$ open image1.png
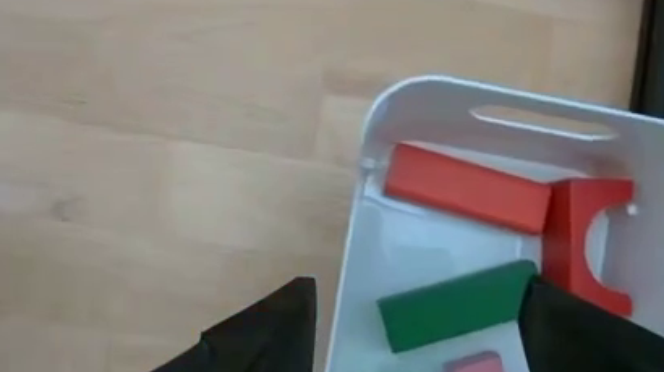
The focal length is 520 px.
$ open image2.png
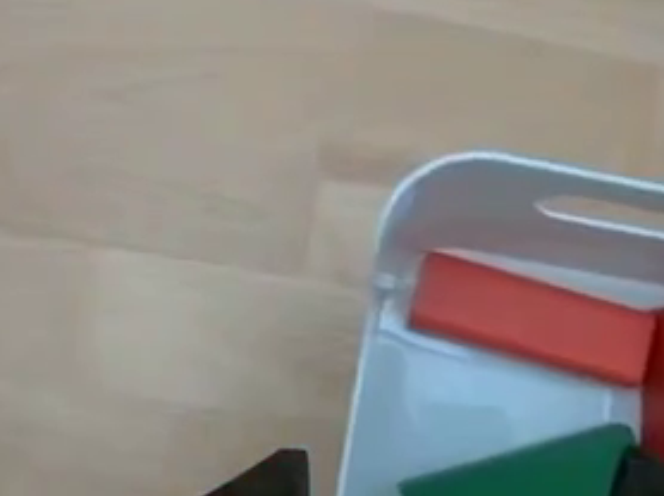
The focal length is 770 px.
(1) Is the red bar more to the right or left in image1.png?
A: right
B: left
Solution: A
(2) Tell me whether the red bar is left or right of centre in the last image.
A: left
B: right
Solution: B
